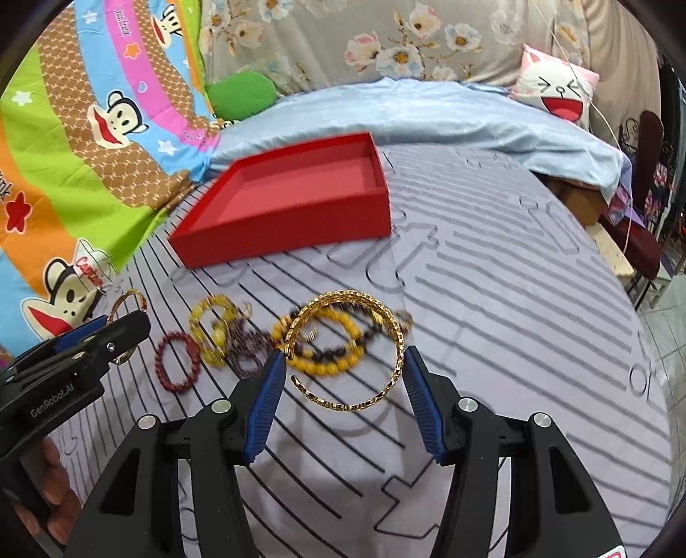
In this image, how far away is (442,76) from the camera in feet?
2.976

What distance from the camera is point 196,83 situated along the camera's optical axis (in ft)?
2.187

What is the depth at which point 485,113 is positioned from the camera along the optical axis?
518 mm

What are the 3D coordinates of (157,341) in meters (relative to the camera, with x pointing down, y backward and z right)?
(0.053, -0.214, -0.188)

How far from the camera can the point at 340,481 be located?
12.0 cm

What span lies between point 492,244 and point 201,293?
0.294 meters

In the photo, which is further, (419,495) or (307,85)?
(307,85)

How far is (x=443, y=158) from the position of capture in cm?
37.2

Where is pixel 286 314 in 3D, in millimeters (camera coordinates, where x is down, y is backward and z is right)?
(21, -210, -47)

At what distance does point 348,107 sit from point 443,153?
436mm

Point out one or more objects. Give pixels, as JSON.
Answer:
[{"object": "thin gold bangle", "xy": [129, 297]}, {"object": "chain bracelet", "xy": [347, 350]}, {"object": "purple bead strand", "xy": [247, 344]}]

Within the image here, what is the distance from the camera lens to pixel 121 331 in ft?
0.355

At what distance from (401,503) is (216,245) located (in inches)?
10.70

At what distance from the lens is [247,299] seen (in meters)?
0.231

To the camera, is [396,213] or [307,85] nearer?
[396,213]

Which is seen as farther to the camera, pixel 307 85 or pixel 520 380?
pixel 307 85

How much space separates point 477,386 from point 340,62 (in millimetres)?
1367

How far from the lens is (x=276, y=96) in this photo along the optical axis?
101.5 cm
